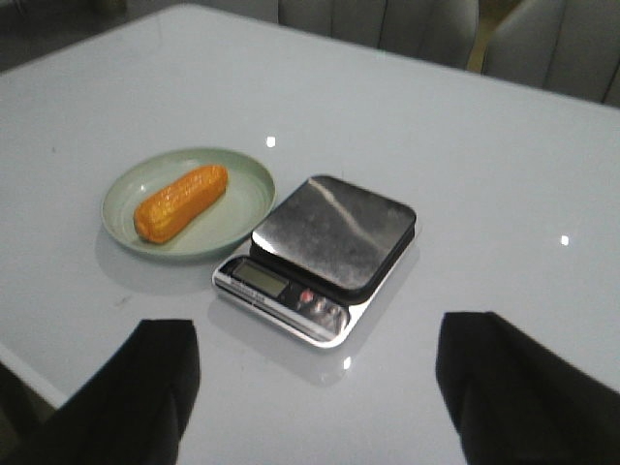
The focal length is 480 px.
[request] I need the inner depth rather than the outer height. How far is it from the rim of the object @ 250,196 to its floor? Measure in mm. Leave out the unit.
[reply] 24
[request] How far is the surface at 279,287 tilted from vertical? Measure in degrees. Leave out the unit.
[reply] 88
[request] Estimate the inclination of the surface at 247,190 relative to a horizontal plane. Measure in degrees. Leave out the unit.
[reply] 11
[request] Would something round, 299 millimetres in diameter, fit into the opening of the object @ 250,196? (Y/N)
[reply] N
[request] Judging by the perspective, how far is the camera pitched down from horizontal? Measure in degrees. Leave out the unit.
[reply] 42
